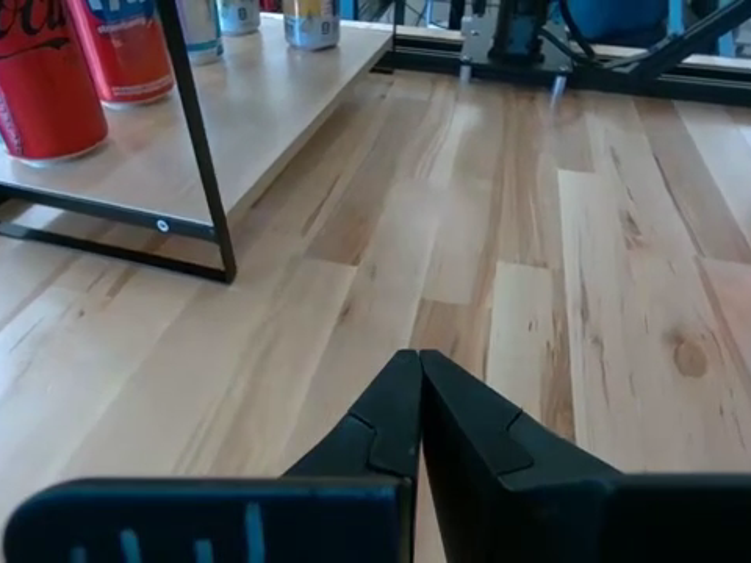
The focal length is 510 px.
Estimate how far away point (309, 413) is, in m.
0.248
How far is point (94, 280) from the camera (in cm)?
31.6
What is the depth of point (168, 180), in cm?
32.0
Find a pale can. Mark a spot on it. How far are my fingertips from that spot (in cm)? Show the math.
Where the fingertips would meet: pixel (420, 374), depth: about 11.0 cm
Pale can: pixel (305, 33), depth: about 51.2 cm
Forward = object depth - fingertip depth = 51.2 - 11.0 = 40.2 cm
Right of the fingertips: about -7.9 cm
Down from the fingertips: about -27.5 cm
Distance = sqrt(forward^2 + right^2 + down^2) = sqrt(40.2^2 + (-7.9)^2 + (-27.5)^2) = 49.3 cm
